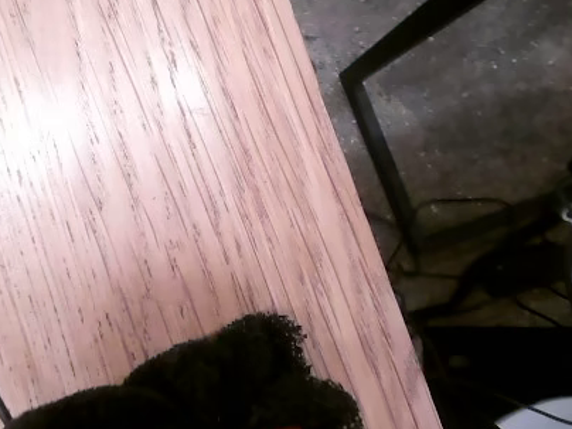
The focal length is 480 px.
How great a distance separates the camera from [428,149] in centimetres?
90.3

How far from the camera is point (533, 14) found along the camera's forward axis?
0.90 metres

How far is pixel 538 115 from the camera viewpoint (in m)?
0.92

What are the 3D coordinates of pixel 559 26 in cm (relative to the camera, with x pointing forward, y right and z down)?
(90.8, 45.8, -32.3)

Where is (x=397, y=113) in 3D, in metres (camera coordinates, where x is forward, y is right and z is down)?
(0.886, 0.190, -0.176)

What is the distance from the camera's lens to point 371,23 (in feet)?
2.86

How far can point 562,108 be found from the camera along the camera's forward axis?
924 mm

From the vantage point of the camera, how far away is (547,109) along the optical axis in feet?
3.02

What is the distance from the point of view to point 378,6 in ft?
2.85

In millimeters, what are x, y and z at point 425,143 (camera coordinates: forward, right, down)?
(901, 237, -125)

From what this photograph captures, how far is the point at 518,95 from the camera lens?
0.91m

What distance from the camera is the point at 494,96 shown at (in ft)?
2.97
